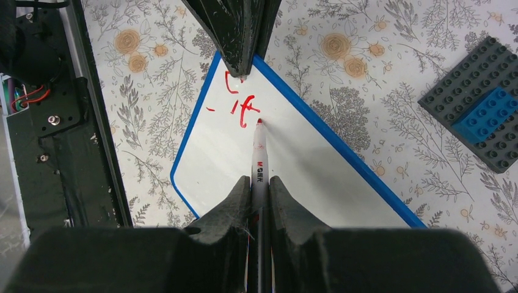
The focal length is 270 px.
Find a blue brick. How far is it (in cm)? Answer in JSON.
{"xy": [495, 107], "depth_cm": 30.4}
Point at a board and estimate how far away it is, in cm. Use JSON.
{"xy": [331, 182], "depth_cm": 17.2}
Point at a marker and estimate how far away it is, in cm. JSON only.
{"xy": [259, 251], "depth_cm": 10.3}
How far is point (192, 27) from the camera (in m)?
0.384
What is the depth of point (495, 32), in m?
0.349
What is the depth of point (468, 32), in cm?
35.2
